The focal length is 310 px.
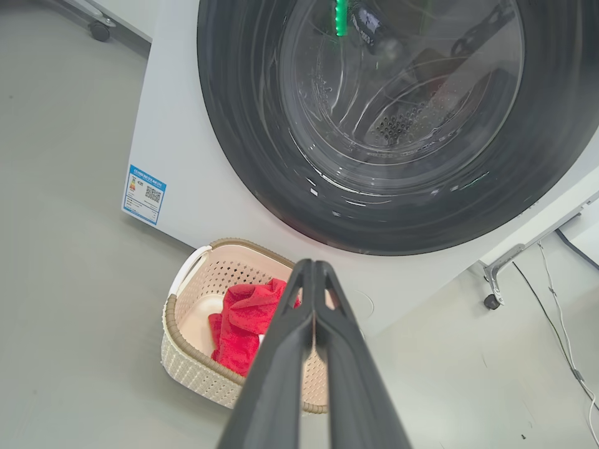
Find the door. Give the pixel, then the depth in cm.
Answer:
(411, 206), 41.8 cm

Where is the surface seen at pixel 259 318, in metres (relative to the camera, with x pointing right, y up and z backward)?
(-0.054, -0.129, -0.412)

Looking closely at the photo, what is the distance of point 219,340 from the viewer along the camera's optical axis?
43.2 cm

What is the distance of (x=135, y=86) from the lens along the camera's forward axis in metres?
0.887

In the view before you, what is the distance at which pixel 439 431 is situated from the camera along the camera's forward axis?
0.590m

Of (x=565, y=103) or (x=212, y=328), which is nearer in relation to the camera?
(x=565, y=103)

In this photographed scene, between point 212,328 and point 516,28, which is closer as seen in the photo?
point 516,28

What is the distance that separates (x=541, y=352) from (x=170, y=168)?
4.497 feet

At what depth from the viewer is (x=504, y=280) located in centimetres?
133.8

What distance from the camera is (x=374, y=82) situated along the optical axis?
40.2 centimetres

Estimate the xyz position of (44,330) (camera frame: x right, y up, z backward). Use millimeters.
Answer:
(-329, -137, -396)

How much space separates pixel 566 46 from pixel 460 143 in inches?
5.57

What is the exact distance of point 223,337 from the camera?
42.7 centimetres

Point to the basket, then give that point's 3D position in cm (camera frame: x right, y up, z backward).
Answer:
(193, 368), at (-11.7, -16.1, -33.6)

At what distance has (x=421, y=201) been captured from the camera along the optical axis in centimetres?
41.4

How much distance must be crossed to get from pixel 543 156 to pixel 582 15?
140mm

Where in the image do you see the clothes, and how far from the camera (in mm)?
(243, 325), 409 mm

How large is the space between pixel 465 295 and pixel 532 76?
920 millimetres

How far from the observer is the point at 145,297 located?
19.48 inches

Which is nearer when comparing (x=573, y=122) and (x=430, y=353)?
(x=573, y=122)
